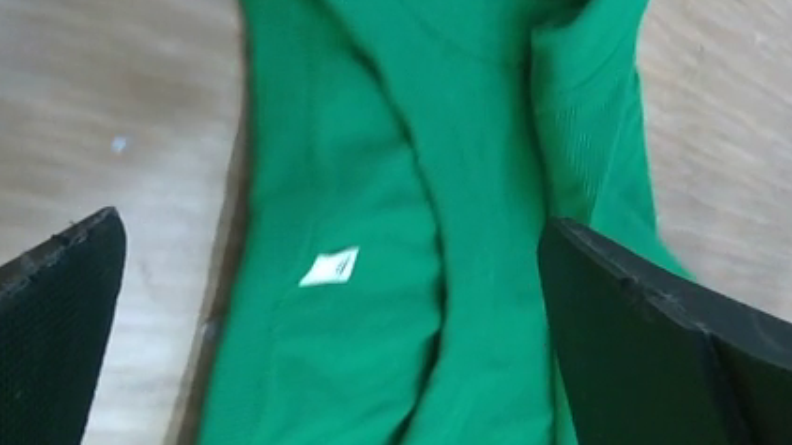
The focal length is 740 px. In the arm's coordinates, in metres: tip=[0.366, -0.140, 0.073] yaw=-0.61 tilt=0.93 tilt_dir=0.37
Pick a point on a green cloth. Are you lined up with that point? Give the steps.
Green cloth: pixel (445, 15)
Where the gripper would land if lowered straight down: (202, 178)
Error right in the image ≈ 0.082 m
Error up in the image ≈ 0.044 m
Image right, in the arm's axes = (cos(yaw), sin(yaw)) = (cos(-0.61), sin(-0.61)) = (0.820, -0.573)
Image up, in the arm's axes = (-sin(yaw), cos(yaw)) = (0.573, 0.820)
Move = error right × image right + error up × image up = 0.082 × (0.820, -0.573) + 0.044 × (0.573, 0.820) = (0.092, -0.011) m
Target = tip + move = (0.366, -0.140) + (0.092, -0.011) = (0.458, -0.151) m
Length of the move = √(0.092² + (-0.011)²) = 0.093 m
Lined up (within 0.02 m)? 0.093 ≥ 0.02, so no
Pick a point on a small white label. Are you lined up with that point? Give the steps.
Small white label: pixel (333, 269)
Where the gripper would land if lowered straight down: (202, 178)
Error right in the image ≈ 0.040 m
Error up in the image ≈ -0.032 m
Image right, in the arm's axes = (cos(yaw), sin(yaw)) = (cos(-0.61), sin(-0.61)) = (0.820, -0.573)
Image up, in the arm's axes = (-sin(yaw), cos(yaw)) = (0.573, 0.820)
Move = error right × image right + error up × image up = 0.040 × (0.820, -0.573) + (-0.032) × (0.573, 0.820) = (0.014, -0.049) m
Target = tip + move = (0.366, -0.140) + (0.014, -0.049) = (0.380, -0.189) m
Length of the move = √(0.014² + (-0.049)²) = 0.051 m
Lined up (within 0.02 m)? 0.051 ≥ 0.02, so no
